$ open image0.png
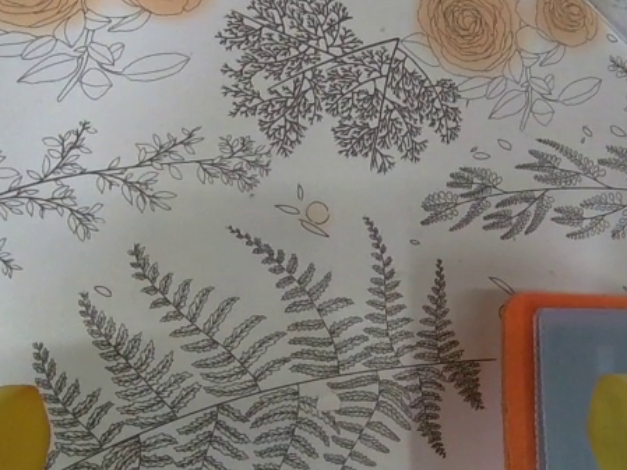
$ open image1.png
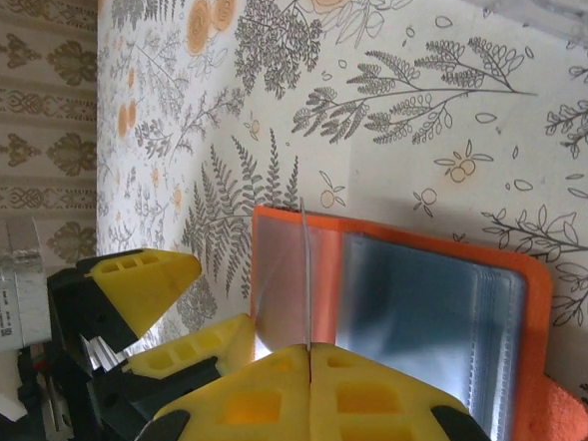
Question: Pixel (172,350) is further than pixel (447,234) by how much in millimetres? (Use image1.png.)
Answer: about 52 mm

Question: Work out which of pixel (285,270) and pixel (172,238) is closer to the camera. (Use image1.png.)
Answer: pixel (285,270)

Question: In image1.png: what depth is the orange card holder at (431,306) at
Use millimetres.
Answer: about 121 mm

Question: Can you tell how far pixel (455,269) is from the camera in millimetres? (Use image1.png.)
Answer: about 113 mm

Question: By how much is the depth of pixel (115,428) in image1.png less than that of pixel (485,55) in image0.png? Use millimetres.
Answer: 36 mm

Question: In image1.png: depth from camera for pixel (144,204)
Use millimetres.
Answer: about 390 mm

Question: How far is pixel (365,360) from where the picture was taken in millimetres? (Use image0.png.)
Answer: about 172 mm

